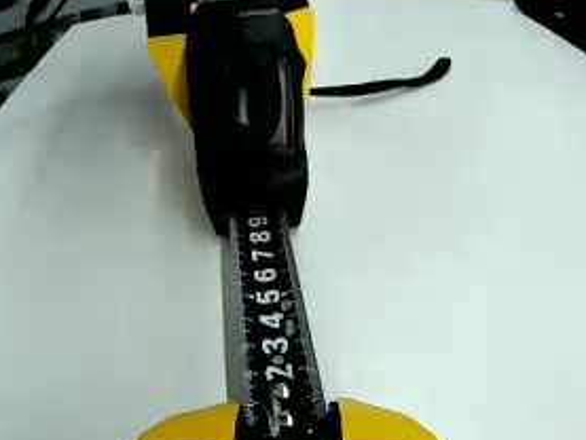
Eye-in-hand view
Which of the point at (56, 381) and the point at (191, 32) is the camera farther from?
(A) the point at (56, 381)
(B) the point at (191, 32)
(B)
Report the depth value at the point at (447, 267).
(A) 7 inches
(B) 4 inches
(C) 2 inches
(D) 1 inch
(A)
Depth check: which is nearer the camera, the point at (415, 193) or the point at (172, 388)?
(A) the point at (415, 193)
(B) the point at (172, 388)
(B)
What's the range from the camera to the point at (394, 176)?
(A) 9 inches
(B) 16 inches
(A)
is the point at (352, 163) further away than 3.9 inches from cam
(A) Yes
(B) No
(A)
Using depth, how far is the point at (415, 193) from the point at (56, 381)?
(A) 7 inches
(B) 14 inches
(A)
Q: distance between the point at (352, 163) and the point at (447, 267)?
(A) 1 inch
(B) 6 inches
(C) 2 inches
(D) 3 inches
(D)
